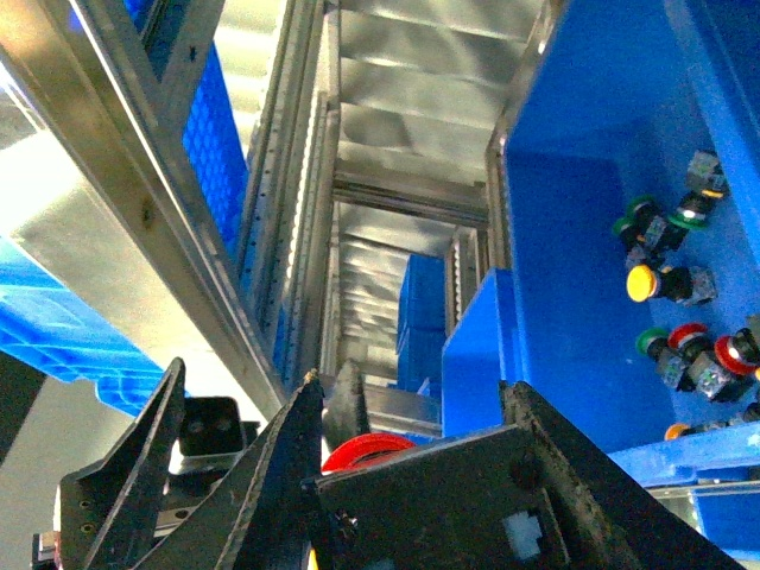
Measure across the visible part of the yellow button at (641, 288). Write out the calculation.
Actual size ≈ 3.6 cm
Edges: (641, 265), (641, 301)
Size in the image = 301 - 265 = 36 px
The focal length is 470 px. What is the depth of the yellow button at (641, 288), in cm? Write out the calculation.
Depth = focal length · actual size / size in the image = 470 · 3.6 / 36 = 47.0 cm
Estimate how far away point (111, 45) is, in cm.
14.9
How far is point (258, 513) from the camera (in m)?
0.063
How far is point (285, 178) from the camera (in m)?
0.732
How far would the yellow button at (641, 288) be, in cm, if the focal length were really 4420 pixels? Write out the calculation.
Depth = focal length · actual size / size in the image = 4420 · 3.6 / 36 = 442.0 cm
